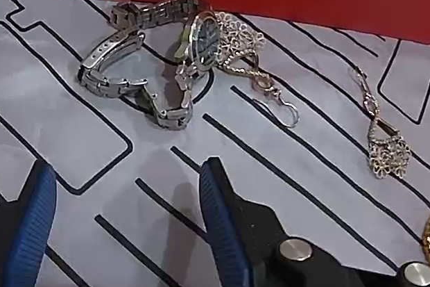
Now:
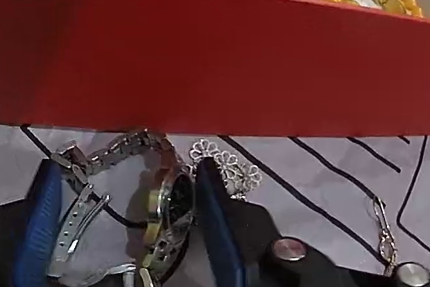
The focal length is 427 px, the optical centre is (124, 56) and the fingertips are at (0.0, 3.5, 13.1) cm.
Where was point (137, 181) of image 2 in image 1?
[176, 37]
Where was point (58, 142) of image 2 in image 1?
[113, 6]
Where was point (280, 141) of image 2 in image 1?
[279, 22]
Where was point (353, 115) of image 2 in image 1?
[337, 10]
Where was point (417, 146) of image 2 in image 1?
[392, 43]
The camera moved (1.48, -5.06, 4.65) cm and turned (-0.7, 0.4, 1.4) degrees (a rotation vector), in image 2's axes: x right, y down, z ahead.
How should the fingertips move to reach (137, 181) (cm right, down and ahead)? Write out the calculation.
In image 1: (176, 37)
Lens distortion: small
Corrected for the turn = (176, 37) rotated by (0.7, -0.4, -1.4) degrees = (172, 31)
Disparity in y = 31 - 181 = -150 px
Pixels from centre = 31 - 56 = -25 px
Depth = (focal length × move down - pixels from centre × move ahead) / disparity = (427 × (-5.06) - (-25) × 4.65) / (-150) = (-2160.62 - (-116.25)) / (-150) = -2044.37 / (-150) = 13.6 cm
Right of the camera = (x - centre x) × depth / focal length = (137 - 124) × 13.6 / 427 = 0.4 cm
Down from the camera = (y - centre y) × depth / focal length = (181 - 56) × 13.6 / 427 = 4.0 cm
From the fingertips = (right, down, depth) - fingertips = (0.4, 4.0, 13.6) - (0.0, 3.5, 13.1) = (0.4, 0.5, 0.5) cm
Between the fingers? yes
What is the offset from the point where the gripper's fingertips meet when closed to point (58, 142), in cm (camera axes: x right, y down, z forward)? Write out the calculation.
In image 1: (113, 6)
Lens distortion: small
Corrected for the turn = (113, 6) rotated by (0.7, -0.4, -1.4) degrees = (109, 1)
Disparity in y = 1 - 142 = -141 px
Pixels from centre = 1 - 56 = -55 px
Depth = (focal length × move down - pixels from centre × move ahead) / disparity = (427 × (-5.06) - (-55) × 4.65) / (-141) = (-2160.62 - (-255.75)) / (-141) = -1904.87 / (-141) = 13.5 cm
Right of the camera = (x - centre x) × depth / focal length = (58 - 124) × 13.5 / 427 = -2.1 cm
Down from the camera = (y - centre y) × depth / focal length = (142 - 56) × 13.5 / 427 = 2.7 cm
From the fingertips = (right, down, depth) - fingertips = (-2.1, 2.7, 13.5) - (0.0, 3.5, 13.1) = (-2.1, -0.8, 0.4) cm
Between the fingers? maybe
